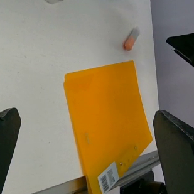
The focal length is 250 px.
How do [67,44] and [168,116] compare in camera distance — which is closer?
[168,116]

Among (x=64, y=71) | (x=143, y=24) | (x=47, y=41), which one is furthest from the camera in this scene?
(x=143, y=24)

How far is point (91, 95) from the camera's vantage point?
50.4 centimetres

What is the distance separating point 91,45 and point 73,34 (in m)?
0.06

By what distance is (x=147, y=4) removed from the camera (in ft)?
2.75

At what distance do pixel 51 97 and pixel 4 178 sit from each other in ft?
0.92

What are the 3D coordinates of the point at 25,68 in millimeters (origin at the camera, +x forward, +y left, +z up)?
(366, 107, 43)

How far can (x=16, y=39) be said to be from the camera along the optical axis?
13.94 inches

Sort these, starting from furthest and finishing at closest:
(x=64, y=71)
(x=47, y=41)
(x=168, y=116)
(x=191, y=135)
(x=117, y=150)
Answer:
(x=117, y=150) > (x=64, y=71) > (x=47, y=41) > (x=168, y=116) > (x=191, y=135)

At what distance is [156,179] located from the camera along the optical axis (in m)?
0.76

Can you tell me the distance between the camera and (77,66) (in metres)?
0.47

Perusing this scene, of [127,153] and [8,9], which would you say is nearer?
[8,9]

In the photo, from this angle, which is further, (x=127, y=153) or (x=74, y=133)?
(x=127, y=153)

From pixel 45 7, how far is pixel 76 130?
225 mm

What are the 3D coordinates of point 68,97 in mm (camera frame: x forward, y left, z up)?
(443, 52, 0)

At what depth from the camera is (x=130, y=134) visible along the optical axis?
63.1 cm

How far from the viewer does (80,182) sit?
46.4 centimetres

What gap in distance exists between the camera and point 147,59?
0.79m

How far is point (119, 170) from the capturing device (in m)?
0.55

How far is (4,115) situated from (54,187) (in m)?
0.31

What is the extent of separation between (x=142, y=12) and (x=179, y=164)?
0.76 meters

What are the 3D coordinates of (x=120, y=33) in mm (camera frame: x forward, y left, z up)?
(647, -63, 168)

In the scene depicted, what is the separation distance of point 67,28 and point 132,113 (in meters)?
0.30
